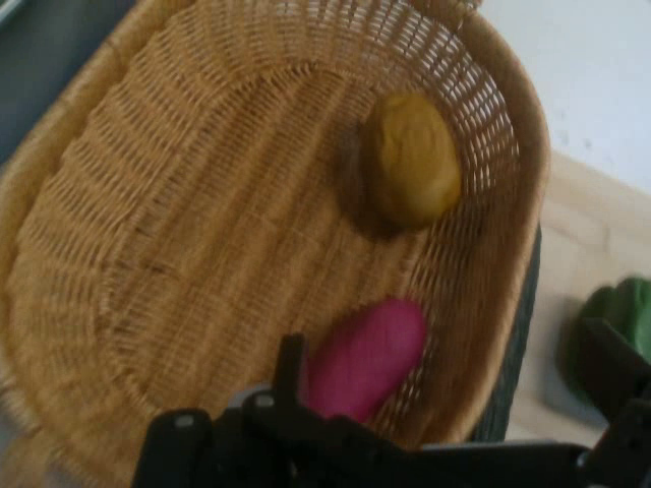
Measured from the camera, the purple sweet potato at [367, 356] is 31.9 centimeters away.
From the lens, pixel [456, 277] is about 38.0 centimeters away.
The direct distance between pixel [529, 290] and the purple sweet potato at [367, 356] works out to 13.3 centimeters.
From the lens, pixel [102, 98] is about 35.0 centimeters away.
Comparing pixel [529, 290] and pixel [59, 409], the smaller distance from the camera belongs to pixel [59, 409].
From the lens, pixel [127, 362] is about 33.4 centimeters away.
